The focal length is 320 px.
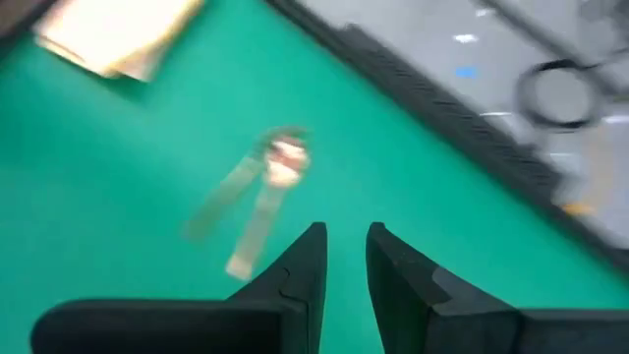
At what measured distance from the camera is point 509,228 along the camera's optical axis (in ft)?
1.178

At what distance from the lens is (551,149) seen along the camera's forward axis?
1.283 meters

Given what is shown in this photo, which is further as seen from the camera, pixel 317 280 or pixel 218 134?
pixel 218 134

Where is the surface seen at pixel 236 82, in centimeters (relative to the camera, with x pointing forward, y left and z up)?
(38.3, 9.6, 11.7)

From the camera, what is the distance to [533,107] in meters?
1.290

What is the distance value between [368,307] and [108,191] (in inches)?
12.13

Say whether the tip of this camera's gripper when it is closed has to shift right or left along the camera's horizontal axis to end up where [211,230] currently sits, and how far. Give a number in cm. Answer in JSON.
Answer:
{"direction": "left", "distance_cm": 12.3}

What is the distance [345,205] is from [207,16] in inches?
11.57

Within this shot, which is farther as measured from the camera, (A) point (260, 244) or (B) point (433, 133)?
(B) point (433, 133)

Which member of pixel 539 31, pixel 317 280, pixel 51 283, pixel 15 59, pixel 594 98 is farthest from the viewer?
pixel 539 31

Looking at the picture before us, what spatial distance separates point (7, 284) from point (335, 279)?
1.100 ft

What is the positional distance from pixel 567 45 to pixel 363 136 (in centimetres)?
159.0

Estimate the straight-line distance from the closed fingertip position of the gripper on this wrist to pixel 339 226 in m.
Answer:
0.244

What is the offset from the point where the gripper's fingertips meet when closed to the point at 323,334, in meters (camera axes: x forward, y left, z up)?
(0.216, 0.002, -0.142)

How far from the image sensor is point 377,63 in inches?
15.04

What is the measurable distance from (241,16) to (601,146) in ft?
5.125

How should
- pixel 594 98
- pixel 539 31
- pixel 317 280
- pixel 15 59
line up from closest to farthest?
pixel 317 280
pixel 15 59
pixel 594 98
pixel 539 31

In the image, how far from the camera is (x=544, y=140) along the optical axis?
1.292 meters

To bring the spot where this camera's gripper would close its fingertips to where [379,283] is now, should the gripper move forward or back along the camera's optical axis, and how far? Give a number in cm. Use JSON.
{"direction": "back", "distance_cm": 2.1}

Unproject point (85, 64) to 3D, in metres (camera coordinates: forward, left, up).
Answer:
(0.348, 0.255, 0.127)

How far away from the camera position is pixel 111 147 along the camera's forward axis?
0.358m

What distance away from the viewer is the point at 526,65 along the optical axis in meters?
1.378

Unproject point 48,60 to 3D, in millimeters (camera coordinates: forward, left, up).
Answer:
(377, 320, 142)

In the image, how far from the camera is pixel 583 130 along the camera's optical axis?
51.55 inches

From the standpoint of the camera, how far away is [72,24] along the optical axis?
35.3 centimetres

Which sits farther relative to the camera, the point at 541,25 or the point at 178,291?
the point at 541,25

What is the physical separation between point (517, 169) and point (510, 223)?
62 mm
